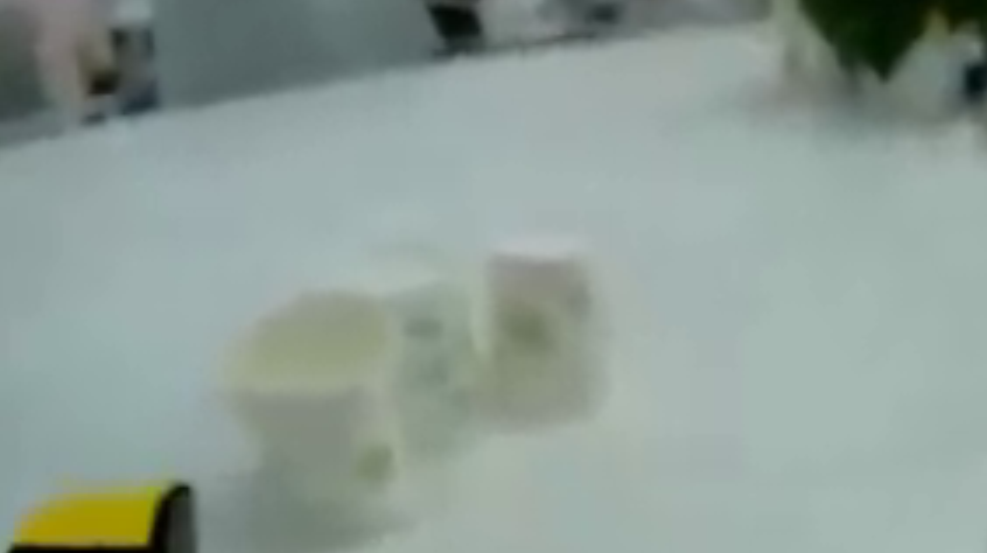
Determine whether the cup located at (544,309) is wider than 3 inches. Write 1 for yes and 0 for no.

0

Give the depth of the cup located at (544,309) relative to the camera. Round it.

13 inches

